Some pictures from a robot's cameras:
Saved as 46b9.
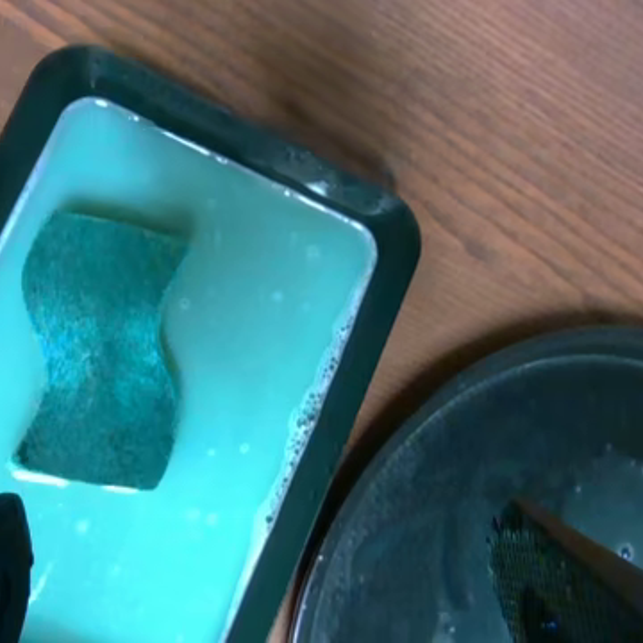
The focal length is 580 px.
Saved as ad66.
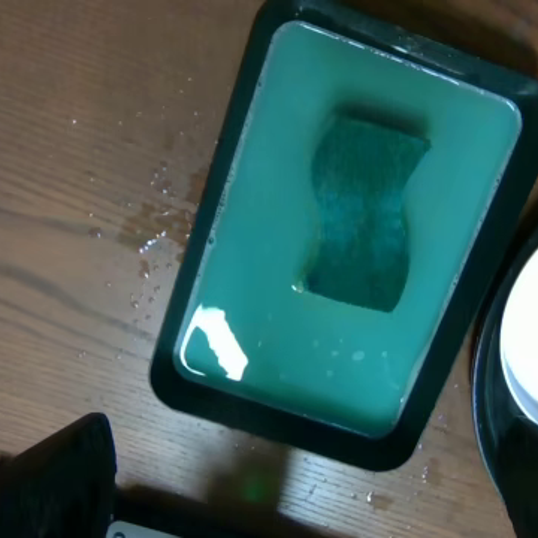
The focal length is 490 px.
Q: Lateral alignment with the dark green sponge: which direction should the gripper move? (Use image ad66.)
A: Right
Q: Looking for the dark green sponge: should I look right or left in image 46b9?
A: Left
